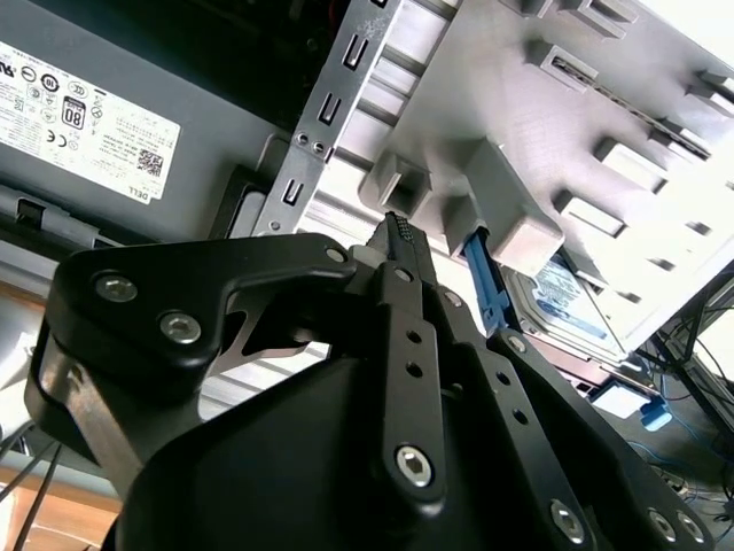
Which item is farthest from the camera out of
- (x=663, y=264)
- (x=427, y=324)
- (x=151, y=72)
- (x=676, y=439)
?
(x=676, y=439)

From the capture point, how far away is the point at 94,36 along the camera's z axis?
17.1 cm

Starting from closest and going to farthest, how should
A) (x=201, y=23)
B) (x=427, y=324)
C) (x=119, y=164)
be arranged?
1. (x=427, y=324)
2. (x=119, y=164)
3. (x=201, y=23)

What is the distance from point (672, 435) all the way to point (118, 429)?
2177 millimetres

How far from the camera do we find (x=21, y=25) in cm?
17.0

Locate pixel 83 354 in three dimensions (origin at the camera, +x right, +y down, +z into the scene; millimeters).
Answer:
(-44, 13, 71)

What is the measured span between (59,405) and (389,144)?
0.296 meters

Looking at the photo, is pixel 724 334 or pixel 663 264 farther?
pixel 724 334

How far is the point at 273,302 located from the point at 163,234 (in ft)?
0.452

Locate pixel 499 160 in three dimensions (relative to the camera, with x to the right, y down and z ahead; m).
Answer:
(0.088, -0.074, 0.300)

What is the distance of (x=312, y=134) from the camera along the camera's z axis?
175 millimetres

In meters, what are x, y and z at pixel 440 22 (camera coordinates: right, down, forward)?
(0.050, -0.167, 0.301)

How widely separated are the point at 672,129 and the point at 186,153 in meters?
0.317

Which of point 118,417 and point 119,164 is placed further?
point 119,164

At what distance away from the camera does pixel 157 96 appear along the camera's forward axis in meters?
0.182

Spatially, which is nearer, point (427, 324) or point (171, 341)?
point (171, 341)

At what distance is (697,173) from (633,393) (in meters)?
0.202

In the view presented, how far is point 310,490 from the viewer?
61 millimetres

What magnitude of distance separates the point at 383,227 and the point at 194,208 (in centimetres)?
10.1

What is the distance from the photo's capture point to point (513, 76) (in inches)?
12.26

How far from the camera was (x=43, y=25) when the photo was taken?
6.67 inches

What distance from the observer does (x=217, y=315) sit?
80 millimetres

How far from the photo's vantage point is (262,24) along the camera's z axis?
0.290 m
